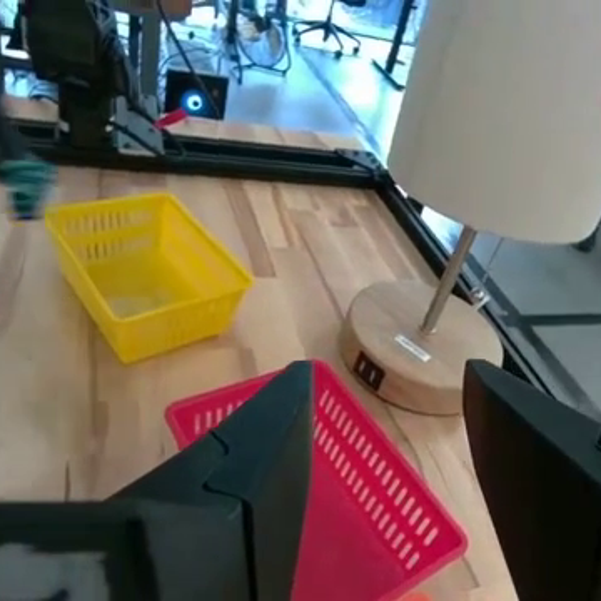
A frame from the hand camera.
(1) Suppose the planner mirrors the frame horizontally. Which side, right or left, holds the yellow basket at pixel x=157, y=281?
Solution: Right.
(2) If the goal is to get the yellow basket at pixel x=157, y=281 nearer the photo's vertical midline, should I tap its left or right side?
Solution: Left.
